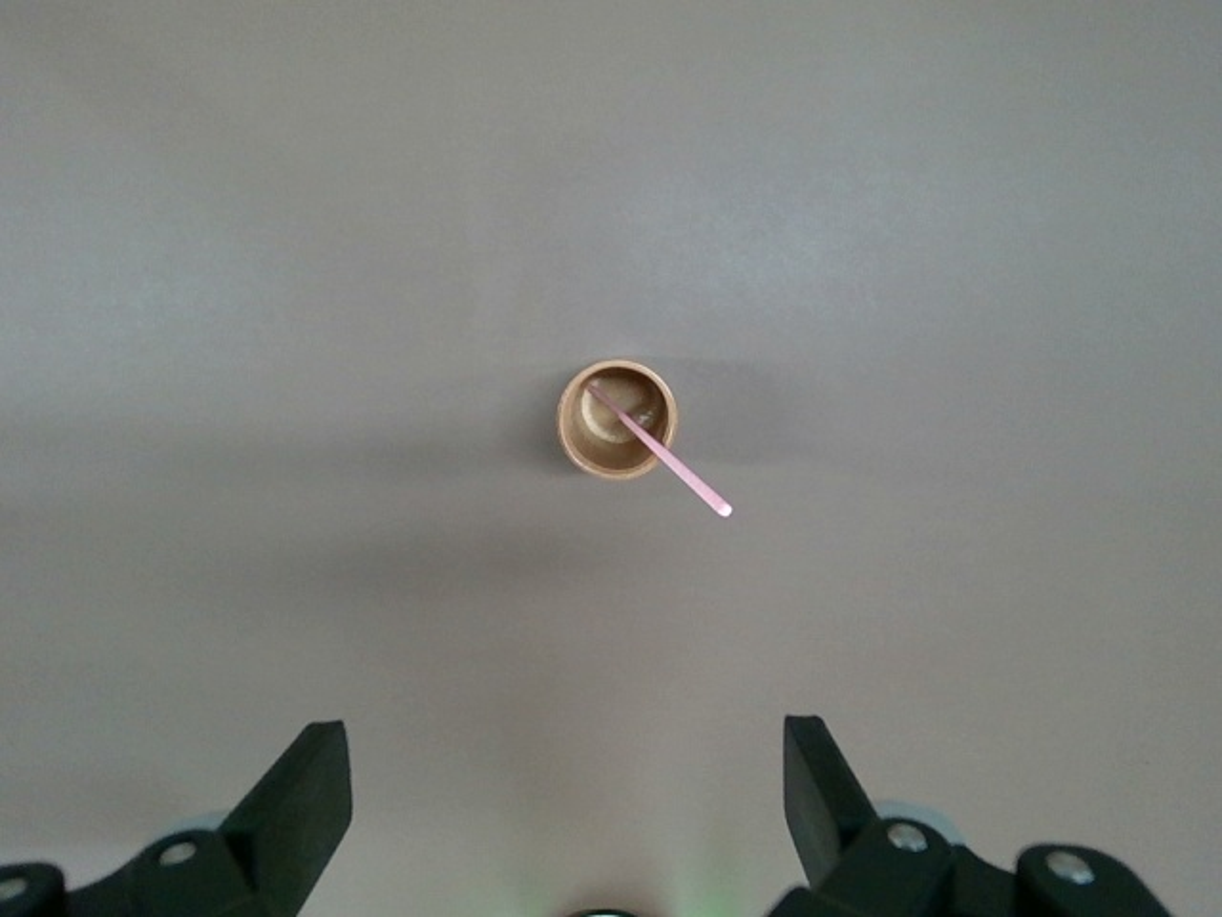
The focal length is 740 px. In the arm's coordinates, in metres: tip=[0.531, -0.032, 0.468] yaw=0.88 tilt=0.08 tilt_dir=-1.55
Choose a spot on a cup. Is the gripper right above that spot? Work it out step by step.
Cup: pixel (596, 440)
Where the gripper would land: (629, 442)
Gap right in the picture ≈ -0.027 m
Gap up in the picture ≈ 0.003 m
Picture right, in the arm's axes = (cos(yaw), sin(yaw)) = (cos(0.88), sin(0.88)) = (0.637, 0.771)
Picture up, in the arm's axes = (-sin(yaw), cos(yaw)) = (-0.771, 0.637)
Move = gap right × picture right + gap up × picture up = -0.027 × (0.637, 0.771) + 0.003 × (-0.771, 0.637) = (-0.020, -0.019) m
Goal = tip + move = (0.531, -0.032) + (-0.020, -0.019) = (0.511, -0.051) m
Length of the move = √((-0.020)² + (-0.019)²) = 0.028 m
Lined up (within 0.02 m)? 0.028 ≥ 0.02, so no
